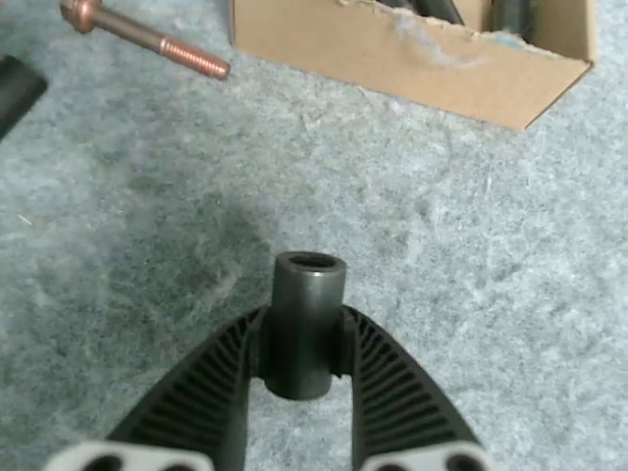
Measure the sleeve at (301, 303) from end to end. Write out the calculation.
Actual size ≈ 3.9 cm
Endpoints: (301, 251), (301, 399)
Apparent size = 399 - 251 = 148 px
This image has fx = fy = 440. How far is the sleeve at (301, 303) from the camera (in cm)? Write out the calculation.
Depth = focal length · actual size / apparent size = 440 · 3.9 / 148 = 11.6 cm
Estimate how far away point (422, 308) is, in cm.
18.2
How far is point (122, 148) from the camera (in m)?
0.182
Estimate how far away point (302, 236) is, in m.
0.182
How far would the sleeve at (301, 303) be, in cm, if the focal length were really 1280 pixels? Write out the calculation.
Depth = focal length · actual size / apparent size = 1280 · 3.9 / 148 = 33.7 cm
